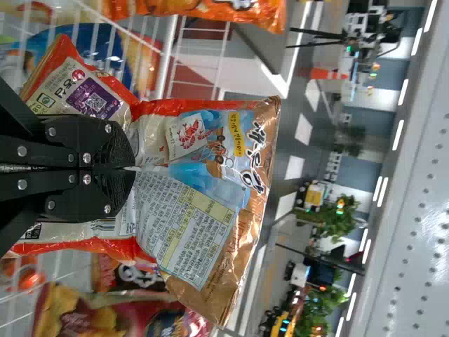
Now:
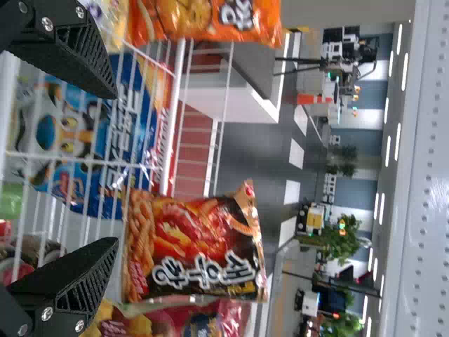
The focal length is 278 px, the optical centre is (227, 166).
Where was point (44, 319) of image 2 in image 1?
on the gripper
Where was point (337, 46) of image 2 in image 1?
[361, 18]
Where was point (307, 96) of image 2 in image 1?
[322, 71]
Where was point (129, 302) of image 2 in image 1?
[97, 291]
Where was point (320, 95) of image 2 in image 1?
[336, 70]
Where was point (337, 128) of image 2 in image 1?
[349, 106]
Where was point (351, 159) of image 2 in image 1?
[359, 139]
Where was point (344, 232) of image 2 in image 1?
[341, 212]
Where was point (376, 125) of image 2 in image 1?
[389, 106]
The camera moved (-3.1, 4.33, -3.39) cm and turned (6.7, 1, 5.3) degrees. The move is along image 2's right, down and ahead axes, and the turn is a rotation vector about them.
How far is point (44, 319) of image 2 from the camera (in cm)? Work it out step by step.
Match in image 1: it moves with the camera, so can't triangulate
Depth ≈ 9.3 cm
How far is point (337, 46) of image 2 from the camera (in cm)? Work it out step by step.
Match in image 1: (361, 18)
Lens distortion: small
Without the rotation = (361, 18) rotated by (-6.7, -1, -5.3) degrees = (336, 48)
Disparity in y = 48 − 46 = 2 px, too small to triangulate
Depth ≈ 673.4 cm
